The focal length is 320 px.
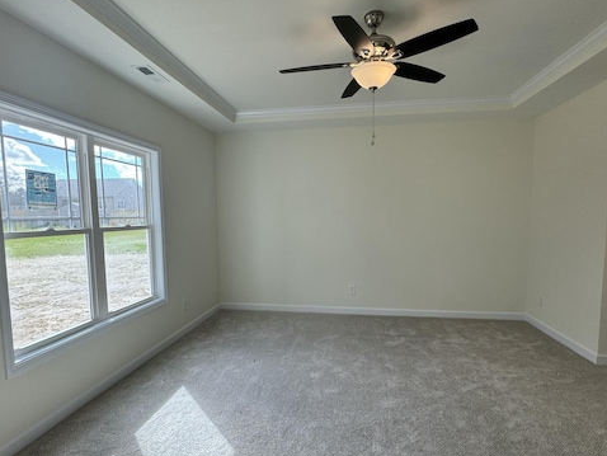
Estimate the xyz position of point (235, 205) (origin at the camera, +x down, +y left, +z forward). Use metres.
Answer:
(-0.32, 1.02, 4.83)

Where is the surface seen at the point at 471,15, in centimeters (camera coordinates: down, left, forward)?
(-145, -116, 231)

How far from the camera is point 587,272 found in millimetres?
3168

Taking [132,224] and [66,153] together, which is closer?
[66,153]

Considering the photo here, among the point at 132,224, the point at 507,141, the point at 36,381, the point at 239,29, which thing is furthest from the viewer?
the point at 507,141

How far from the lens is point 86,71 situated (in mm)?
2549

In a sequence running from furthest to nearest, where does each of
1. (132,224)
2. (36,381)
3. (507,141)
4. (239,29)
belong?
1. (507,141)
2. (132,224)
3. (239,29)
4. (36,381)

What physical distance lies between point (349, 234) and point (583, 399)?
291cm

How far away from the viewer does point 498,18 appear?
232 centimetres

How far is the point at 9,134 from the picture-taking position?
2.06 meters

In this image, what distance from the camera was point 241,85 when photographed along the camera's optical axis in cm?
343

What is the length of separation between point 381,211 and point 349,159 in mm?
854

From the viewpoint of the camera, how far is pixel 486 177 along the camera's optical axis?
4.26m

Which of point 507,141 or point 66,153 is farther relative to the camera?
point 507,141

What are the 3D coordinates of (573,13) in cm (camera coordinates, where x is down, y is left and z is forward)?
(-144, -183, 226)

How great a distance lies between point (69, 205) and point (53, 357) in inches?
44.3

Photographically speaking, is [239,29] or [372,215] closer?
[239,29]

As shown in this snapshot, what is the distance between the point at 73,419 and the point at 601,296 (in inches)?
179

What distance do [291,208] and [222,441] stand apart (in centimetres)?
321

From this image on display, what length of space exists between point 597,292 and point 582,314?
308mm

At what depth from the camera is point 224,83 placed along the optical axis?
3361 mm

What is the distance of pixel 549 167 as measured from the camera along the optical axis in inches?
152

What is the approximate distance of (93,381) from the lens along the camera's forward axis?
2448 mm
